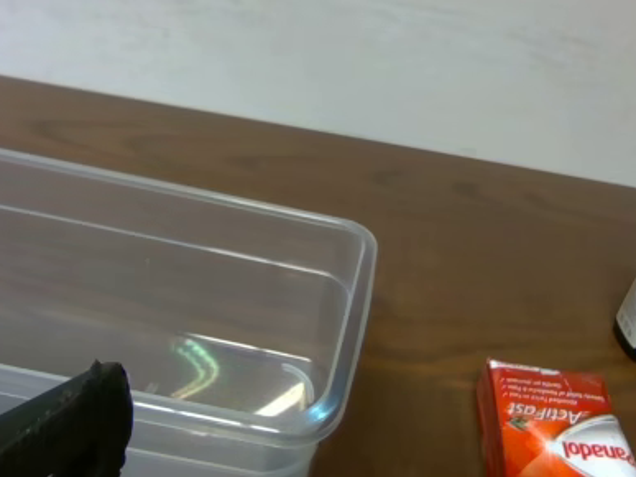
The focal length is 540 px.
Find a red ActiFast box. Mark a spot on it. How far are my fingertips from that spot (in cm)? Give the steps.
Where the fingertips would meet: at (391, 411), depth ≈ 9.5 cm
Red ActiFast box: at (559, 461), depth ≈ 24.7 cm
Forward = object depth - fingertip depth = 24.7 - 9.5 = 15.2 cm
Right of the fingertips ≈ 7.8 cm
Down from the fingertips ≈ 8.0 cm
Total distance = √(forward² + right² + down²) = √(15.2² + 7.8² + 8.0²) = 18.9 cm
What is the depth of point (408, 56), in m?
0.56
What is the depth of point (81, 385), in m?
0.08
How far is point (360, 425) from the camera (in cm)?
28.7
